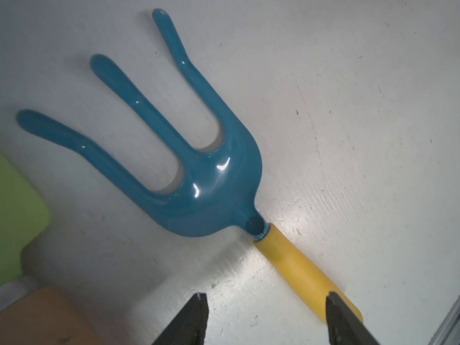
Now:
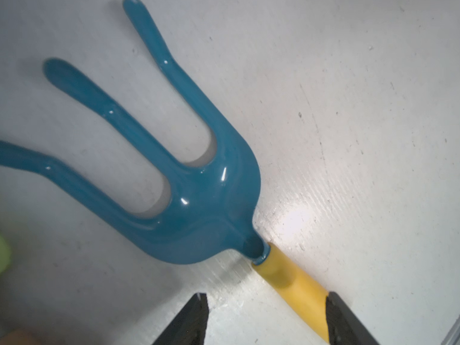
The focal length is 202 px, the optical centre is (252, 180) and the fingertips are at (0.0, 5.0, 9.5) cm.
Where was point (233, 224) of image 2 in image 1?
[237, 205]
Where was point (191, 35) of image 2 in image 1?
[204, 41]
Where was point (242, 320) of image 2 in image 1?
[243, 296]
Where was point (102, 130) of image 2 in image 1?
[128, 117]
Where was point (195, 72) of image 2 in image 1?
[207, 72]
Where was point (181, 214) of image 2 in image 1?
[192, 193]
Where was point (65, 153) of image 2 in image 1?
[96, 136]
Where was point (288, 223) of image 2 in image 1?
[286, 208]
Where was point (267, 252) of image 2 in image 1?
[267, 230]
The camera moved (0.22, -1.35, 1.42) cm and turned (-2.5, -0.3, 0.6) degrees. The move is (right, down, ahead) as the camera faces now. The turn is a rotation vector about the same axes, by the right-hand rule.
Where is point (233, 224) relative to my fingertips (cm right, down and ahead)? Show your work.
Same point in image 1: (237, 205)
Lens distortion: small
With the camera's turn undone = (237, 205) rotated by (2.5, 0.3, -0.6) degrees = (238, 196)
Parallax in y = 196 − 224 = -28 px
Pixels from centre = 196 − 180 = 16 px
Depth = (focal length × move down − pixels from centre × move ahead) / parallax = (202 × (-1.35) − 16 × 1.42) / (-28) = (-272.7 − 22.72) / (-28) = -295.42 / (-28) = 10.6 cm
Right of the camera ≈ -1.0 cm
Down from the camera ≈ 2.1 cm
From the fingertips = (right, down, depth) − fingertips = (-1.0, 2.1, 10.6) − (0.0, 5.0, 9.5) = (-1.0, -2.9, 1.1) cm
Would closing now pinch that exact spot? no
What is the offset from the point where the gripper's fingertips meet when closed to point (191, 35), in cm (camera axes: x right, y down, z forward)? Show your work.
Same point in image 1: (204, 41)
Lens distortion: small
With the camera's turn undone = (204, 41) rotated by (2.5, 0.3, -0.6) degrees = (202, 28)
Parallax in x = 202 − 191 = 11 px
Pixels from centre = 202 − 252 = -50 px
Depth = (focal length × move right − pixels from centre × move ahead) / parallax = (202 × 0.22 − (-50) × 1.42) / 11 = (44.44 − (-71)) / 11 = 115.44 / 11 = 10.5 cm
Right of the camera ≈ -3.2 cm
Down from the camera ≈ -7.1 cm
From the fingertips = (right, down, depth) − fingertips = (-3.2, -7.1, 10.5) − (0.0, 5.0, 9.5) = (-3.2, -12.1, 1.0) cm
Would closing now pinch that exact spot? no
